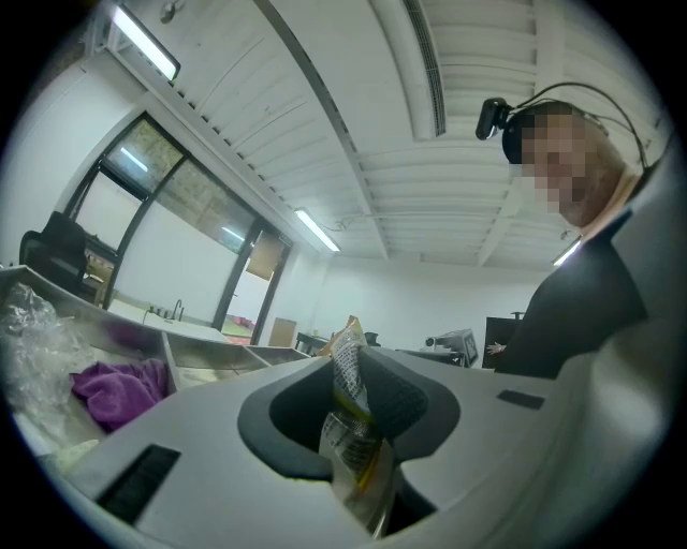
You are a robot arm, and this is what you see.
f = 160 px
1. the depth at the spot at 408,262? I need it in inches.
122.6 in.
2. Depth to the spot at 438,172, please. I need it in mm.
1412 mm.
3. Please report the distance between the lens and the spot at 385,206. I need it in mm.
2124 mm.
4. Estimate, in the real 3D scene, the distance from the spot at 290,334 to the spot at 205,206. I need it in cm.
257.9 cm.
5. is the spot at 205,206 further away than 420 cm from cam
No.
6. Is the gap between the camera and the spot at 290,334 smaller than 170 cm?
No.
